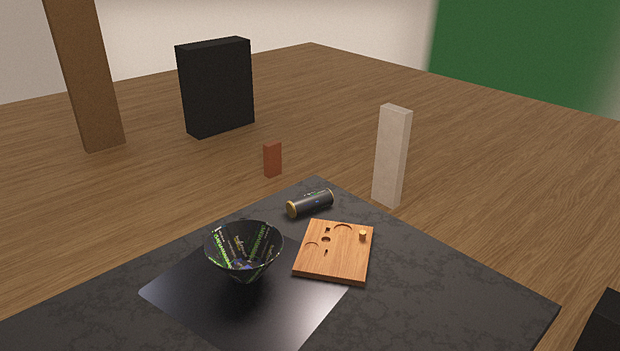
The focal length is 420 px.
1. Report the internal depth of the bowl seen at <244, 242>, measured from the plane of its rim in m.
Approx. 0.084 m
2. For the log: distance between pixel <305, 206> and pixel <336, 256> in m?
Approx. 0.194 m
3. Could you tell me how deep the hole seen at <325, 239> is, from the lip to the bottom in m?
Approx. 0.011 m
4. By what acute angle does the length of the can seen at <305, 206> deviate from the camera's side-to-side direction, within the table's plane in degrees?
Approx. 33 degrees
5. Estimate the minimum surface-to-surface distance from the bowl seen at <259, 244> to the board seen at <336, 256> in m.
Approx. 0.053 m
